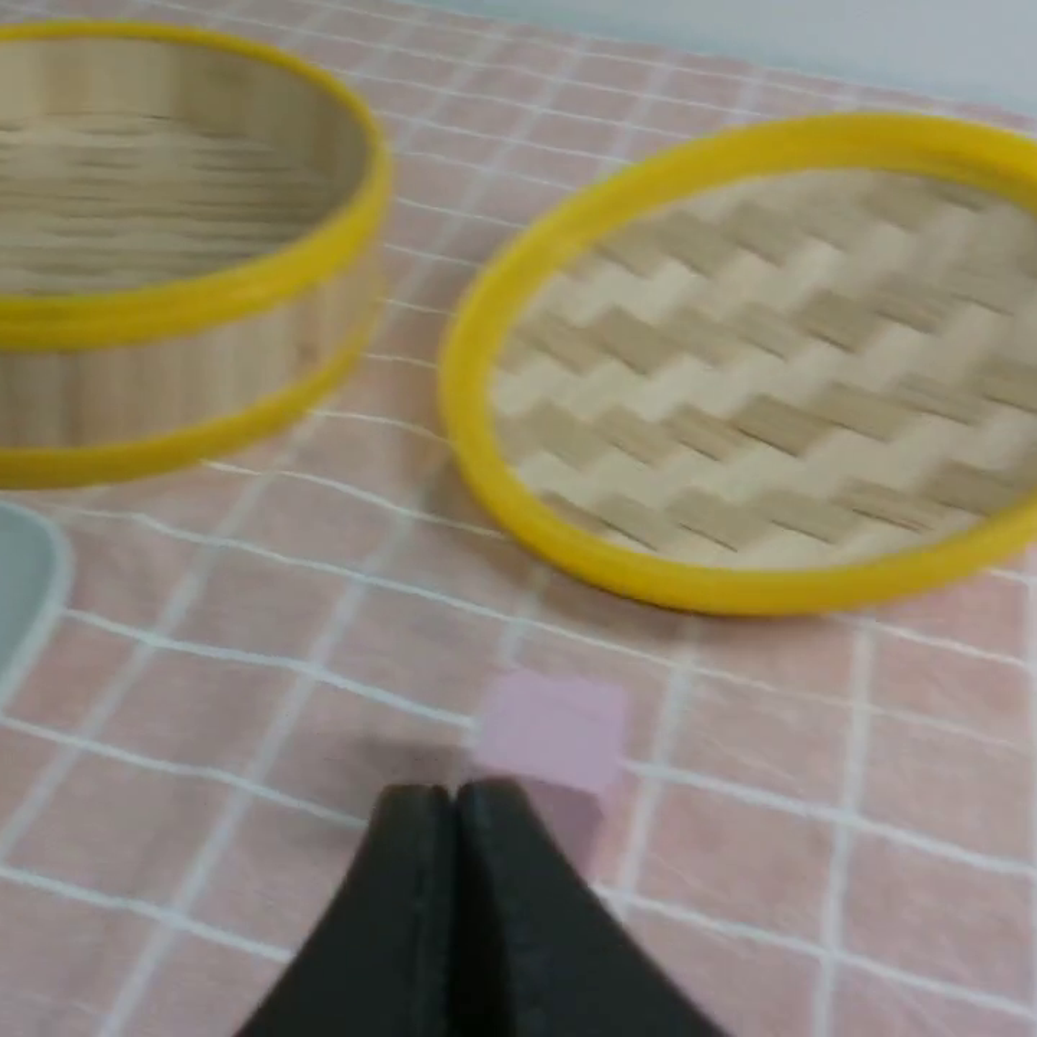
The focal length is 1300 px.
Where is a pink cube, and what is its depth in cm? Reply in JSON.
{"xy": [550, 722], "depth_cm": 30.1}
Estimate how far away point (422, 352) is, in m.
0.483
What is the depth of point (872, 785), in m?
0.336
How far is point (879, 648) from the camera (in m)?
0.375
